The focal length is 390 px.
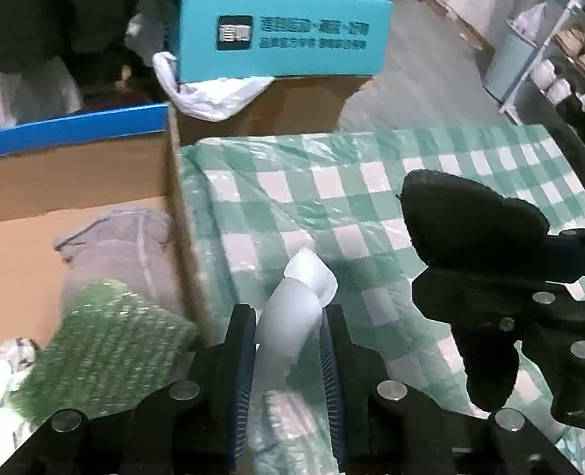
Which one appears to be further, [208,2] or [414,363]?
[208,2]

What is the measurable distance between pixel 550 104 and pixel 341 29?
976mm

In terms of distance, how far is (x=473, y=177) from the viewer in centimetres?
46.9

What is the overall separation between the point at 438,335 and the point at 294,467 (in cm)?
18.7

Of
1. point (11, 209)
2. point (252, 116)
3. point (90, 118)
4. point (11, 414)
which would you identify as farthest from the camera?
point (252, 116)

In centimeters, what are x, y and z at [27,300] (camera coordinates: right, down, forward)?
(-22.0, 5.6, 27.0)

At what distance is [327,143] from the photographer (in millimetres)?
413

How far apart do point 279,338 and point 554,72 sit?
137.6 centimetres

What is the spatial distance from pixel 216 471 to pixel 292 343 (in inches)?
2.03

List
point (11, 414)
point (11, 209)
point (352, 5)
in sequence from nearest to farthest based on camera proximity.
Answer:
point (11, 414), point (11, 209), point (352, 5)

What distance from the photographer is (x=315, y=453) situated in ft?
0.848

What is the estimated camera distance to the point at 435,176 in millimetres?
125

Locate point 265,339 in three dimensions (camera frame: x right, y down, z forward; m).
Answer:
(-0.008, 0.031, 0.115)

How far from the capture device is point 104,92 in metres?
0.744

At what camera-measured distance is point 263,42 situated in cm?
50.5

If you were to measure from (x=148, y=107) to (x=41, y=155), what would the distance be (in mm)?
95

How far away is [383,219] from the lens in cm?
40.2

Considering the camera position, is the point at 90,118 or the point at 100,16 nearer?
the point at 90,118

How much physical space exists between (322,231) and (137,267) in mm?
182

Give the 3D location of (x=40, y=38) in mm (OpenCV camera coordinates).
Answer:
(-347, -269, 403)

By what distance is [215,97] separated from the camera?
1.695 feet

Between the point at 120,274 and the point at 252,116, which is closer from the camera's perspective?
the point at 120,274

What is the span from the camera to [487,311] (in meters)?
0.108
